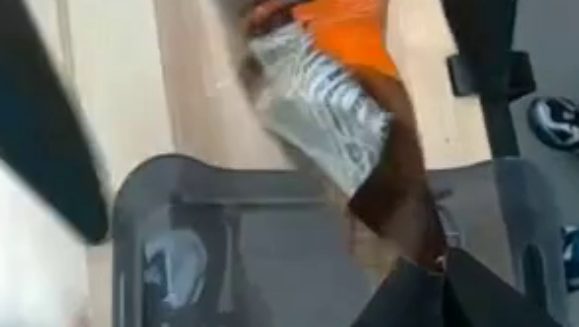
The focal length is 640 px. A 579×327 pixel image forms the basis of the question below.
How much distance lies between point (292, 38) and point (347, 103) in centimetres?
2.0

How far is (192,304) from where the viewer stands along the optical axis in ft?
1.055

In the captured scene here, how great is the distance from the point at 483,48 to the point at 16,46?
0.264ft

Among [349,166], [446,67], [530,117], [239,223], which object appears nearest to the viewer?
[349,166]

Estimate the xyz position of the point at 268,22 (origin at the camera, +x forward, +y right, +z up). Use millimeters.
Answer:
(123, -4, 27)

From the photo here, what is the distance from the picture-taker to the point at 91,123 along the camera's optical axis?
1.084 feet

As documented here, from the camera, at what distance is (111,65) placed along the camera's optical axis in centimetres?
33.8

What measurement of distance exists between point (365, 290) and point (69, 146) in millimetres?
252

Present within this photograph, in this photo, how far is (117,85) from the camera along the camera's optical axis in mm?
337

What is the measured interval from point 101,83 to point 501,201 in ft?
0.763

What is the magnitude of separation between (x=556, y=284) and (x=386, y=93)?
1.015 ft

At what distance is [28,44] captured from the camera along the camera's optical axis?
0.360ft

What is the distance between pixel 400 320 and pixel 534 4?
1413 mm

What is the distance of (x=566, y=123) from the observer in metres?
1.234

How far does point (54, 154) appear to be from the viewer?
11.1 cm

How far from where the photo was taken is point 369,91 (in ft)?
0.341

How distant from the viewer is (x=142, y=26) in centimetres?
34.6

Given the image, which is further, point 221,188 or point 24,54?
point 221,188

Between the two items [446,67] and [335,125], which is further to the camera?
[446,67]

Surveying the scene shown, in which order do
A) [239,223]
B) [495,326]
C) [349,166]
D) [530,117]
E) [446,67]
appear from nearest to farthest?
[495,326] → [349,166] → [239,223] → [446,67] → [530,117]

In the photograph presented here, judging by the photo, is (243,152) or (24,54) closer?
(24,54)

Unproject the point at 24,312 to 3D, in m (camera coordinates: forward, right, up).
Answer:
(0.305, -0.119, -0.068)

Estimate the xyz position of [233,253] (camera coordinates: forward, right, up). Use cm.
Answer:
(33.1, -2.8, -4.6)
